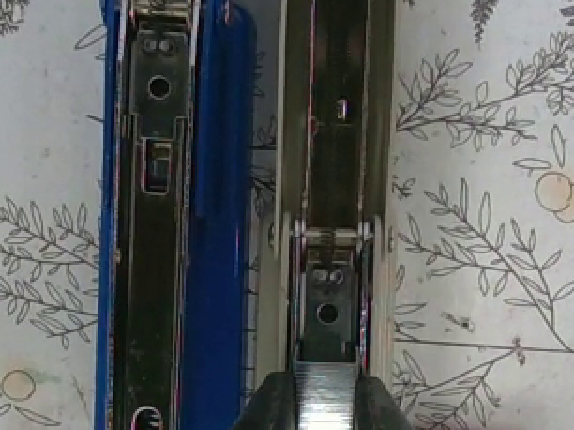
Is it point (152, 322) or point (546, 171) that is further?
point (546, 171)

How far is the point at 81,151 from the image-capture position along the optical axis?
180 mm

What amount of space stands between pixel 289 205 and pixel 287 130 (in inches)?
0.57

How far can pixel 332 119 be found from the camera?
145 mm

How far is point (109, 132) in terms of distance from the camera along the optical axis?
0.15 m

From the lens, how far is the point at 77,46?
17.9cm

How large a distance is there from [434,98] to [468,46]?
1.4 centimetres

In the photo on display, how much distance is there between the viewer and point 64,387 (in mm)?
183

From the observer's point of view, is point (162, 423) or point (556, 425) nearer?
point (162, 423)

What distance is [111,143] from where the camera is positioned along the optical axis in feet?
0.49

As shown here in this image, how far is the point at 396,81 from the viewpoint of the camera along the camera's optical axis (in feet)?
0.58

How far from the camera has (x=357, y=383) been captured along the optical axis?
5.59 inches

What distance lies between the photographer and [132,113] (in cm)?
15.2

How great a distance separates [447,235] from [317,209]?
4.5cm

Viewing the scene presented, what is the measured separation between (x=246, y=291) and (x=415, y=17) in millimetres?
75

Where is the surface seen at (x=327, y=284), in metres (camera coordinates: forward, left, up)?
(0.147, -0.008, -0.014)

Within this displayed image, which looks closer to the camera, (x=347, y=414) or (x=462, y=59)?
(x=347, y=414)

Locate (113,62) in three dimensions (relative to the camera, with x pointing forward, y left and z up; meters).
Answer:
(0.150, 0.034, 0.029)

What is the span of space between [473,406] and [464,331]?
0.064 feet

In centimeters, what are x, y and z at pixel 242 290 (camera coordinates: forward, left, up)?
(17.4, 1.0, -1.8)
